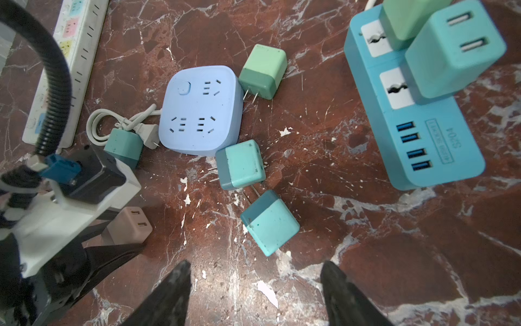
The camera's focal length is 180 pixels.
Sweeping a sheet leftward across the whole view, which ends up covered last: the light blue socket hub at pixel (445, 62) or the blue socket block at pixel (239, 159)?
the blue socket block
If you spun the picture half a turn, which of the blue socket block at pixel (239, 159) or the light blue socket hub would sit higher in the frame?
the blue socket block
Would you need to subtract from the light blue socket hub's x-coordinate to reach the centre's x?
yes
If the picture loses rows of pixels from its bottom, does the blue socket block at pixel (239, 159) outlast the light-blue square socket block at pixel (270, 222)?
yes
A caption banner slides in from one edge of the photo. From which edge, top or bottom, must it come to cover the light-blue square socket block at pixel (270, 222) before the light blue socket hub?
bottom
